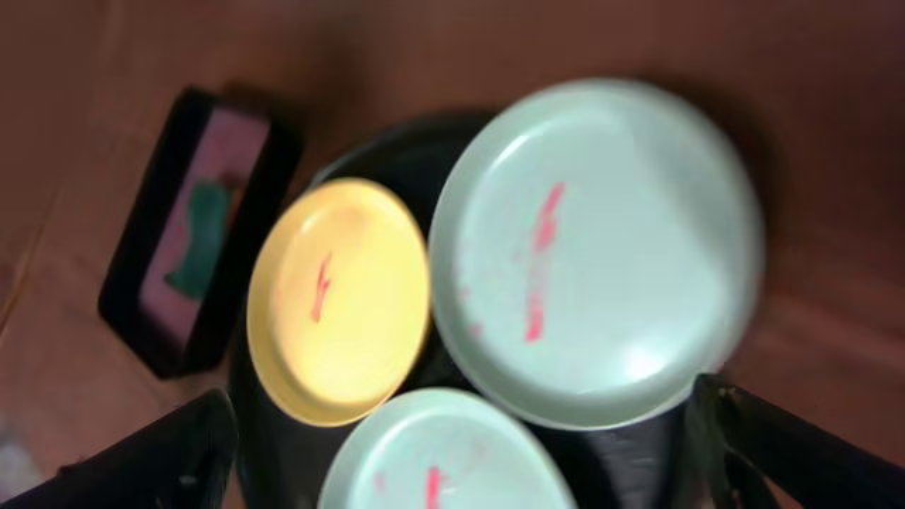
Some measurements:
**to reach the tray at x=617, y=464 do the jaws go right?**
yep

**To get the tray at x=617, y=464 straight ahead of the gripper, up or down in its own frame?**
down

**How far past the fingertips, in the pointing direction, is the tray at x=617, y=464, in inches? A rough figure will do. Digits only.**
4

